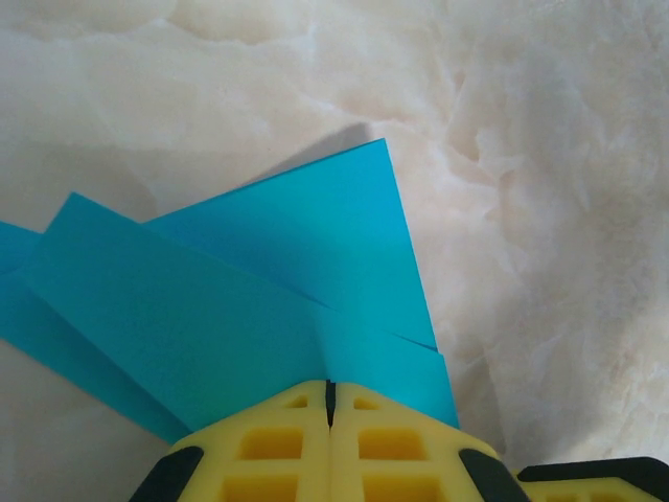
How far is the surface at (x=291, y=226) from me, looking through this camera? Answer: I'd say 8.6 centimeters.
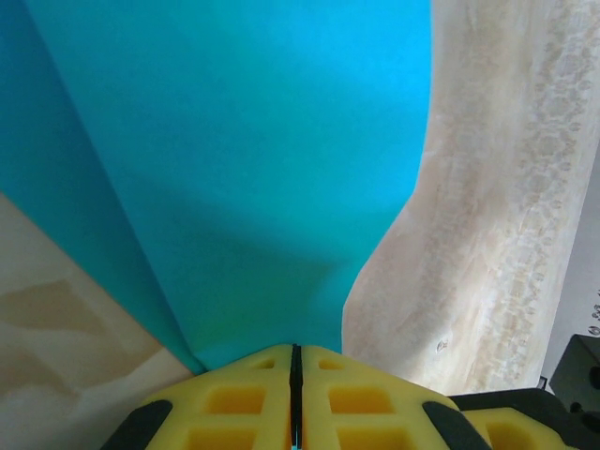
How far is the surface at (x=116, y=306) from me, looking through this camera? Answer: I'd say 6.1 centimeters.
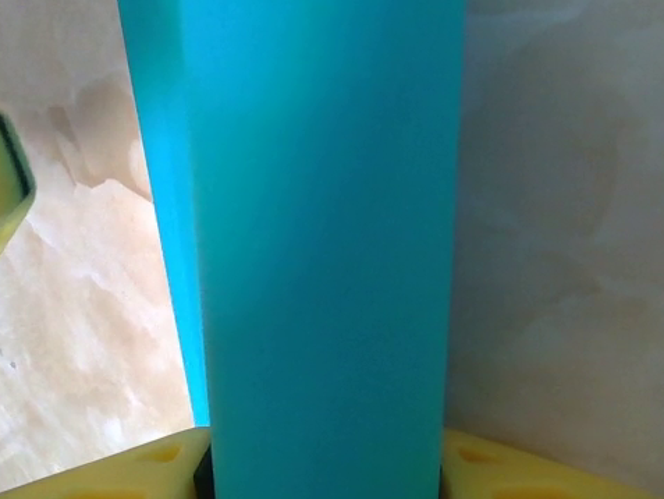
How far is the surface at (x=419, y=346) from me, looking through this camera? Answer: I'd say 6.5 centimeters.
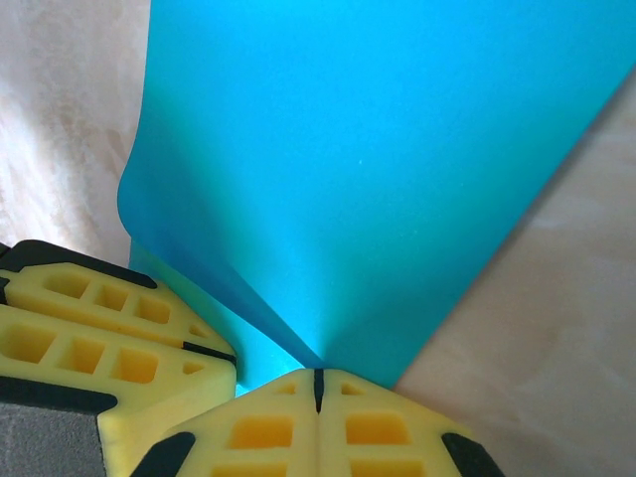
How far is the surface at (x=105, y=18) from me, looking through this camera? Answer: I'd say 11.0 centimeters.
